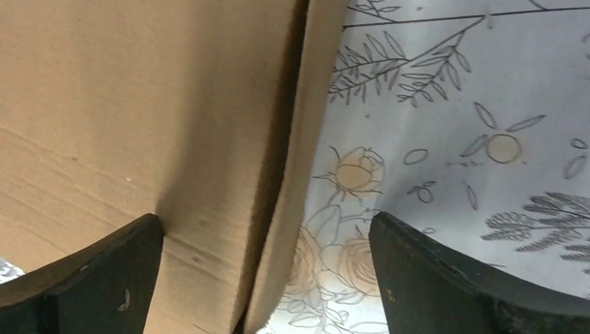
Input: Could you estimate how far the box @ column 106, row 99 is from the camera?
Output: 14.2 cm.
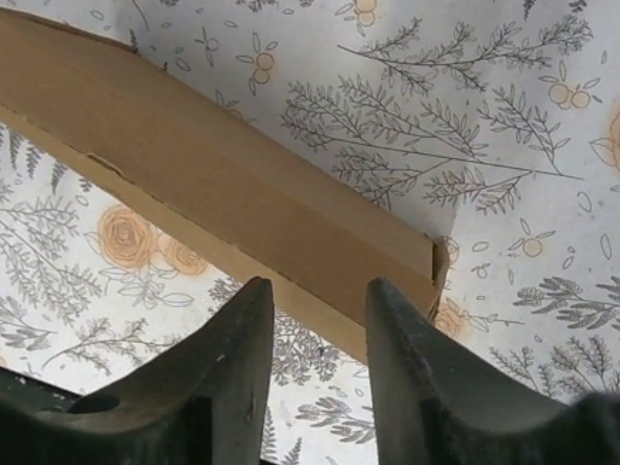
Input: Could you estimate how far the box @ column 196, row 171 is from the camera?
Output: 21.1 cm.
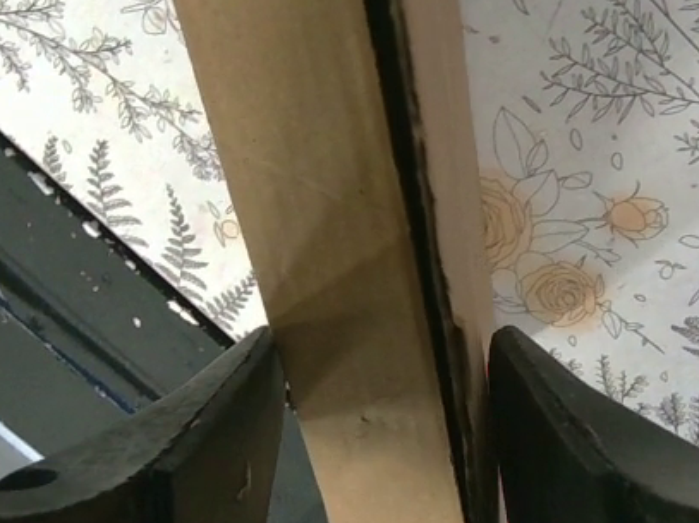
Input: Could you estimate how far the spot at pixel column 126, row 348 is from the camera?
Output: 32.1 cm.
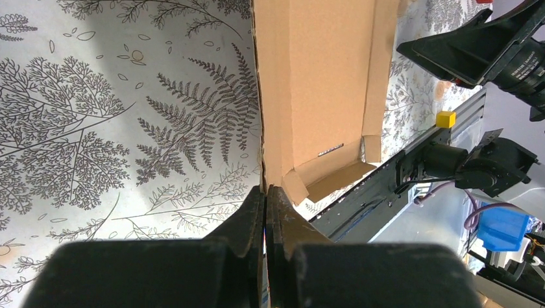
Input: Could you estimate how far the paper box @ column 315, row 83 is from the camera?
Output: 28.8 cm.
